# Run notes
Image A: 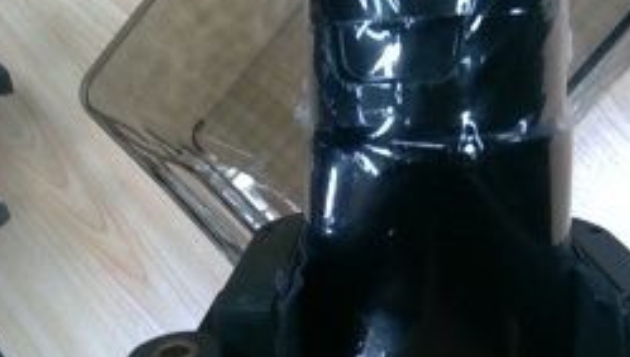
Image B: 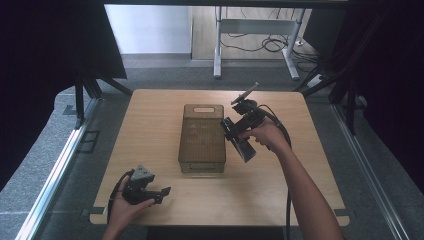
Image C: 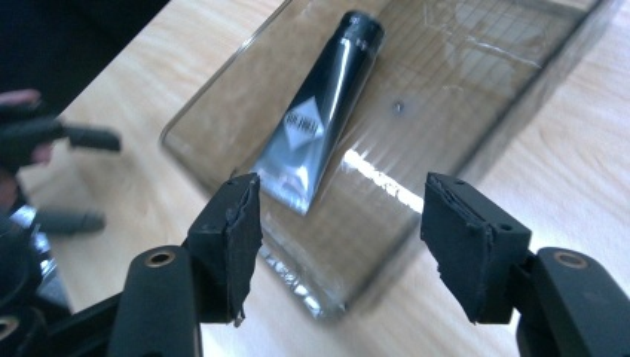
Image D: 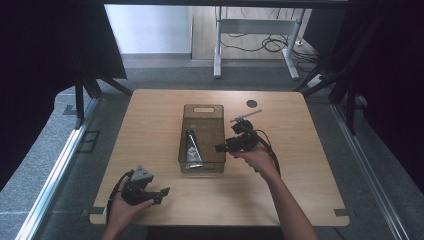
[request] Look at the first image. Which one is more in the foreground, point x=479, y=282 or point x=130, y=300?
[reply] point x=479, y=282
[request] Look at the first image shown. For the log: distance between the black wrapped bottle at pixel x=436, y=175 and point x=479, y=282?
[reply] 1.6 cm
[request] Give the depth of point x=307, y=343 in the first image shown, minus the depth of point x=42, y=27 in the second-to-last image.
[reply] -80.0 cm
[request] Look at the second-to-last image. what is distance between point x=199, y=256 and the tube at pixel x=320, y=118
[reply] 17.6 cm
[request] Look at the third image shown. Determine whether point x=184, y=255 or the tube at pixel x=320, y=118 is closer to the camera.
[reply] point x=184, y=255
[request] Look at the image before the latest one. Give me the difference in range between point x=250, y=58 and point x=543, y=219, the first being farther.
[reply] 3.6 cm
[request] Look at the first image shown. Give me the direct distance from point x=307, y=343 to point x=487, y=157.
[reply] 3.9 cm
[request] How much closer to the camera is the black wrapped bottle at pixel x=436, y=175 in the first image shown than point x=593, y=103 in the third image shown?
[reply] 12.5 cm
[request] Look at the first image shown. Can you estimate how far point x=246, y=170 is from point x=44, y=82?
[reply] 15.2 cm
